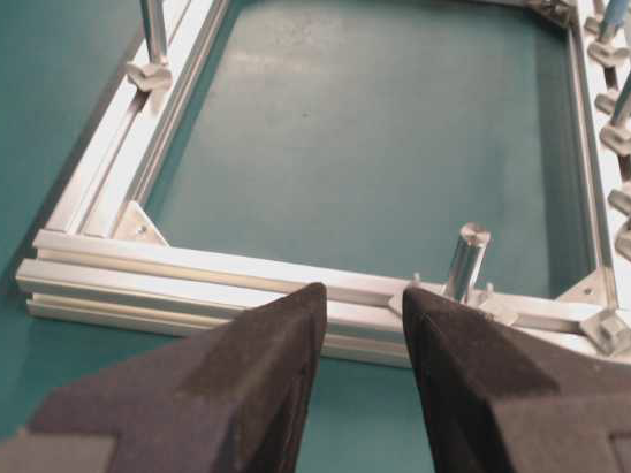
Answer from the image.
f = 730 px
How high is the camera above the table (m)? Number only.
0.291
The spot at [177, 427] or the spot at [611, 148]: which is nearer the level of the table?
spot at [611, 148]
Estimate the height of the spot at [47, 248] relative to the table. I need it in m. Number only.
0.027
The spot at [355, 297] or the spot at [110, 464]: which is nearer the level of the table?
spot at [355, 297]
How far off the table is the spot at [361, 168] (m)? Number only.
0.000
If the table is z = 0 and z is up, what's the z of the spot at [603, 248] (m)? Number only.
0.018
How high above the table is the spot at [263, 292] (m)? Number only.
0.021
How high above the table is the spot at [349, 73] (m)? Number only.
0.000
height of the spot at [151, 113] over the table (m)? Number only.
0.025
